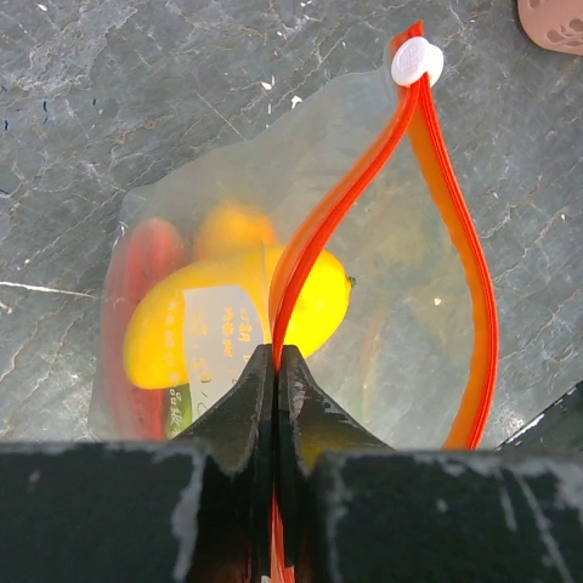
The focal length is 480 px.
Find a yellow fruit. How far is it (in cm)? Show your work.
Pixel: (243, 224)
Opposite edges: (197, 233), (269, 220)
Span in pixels = √((269 - 197)² + (233 - 220)²) = 73 px
Real span ≈ 5.5 cm
Distance = focal length × real span / span in pixels = 480 × 5.5 / 73 = 36.2 cm
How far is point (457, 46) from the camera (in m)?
0.404
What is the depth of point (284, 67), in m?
0.361
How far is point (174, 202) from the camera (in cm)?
34.1
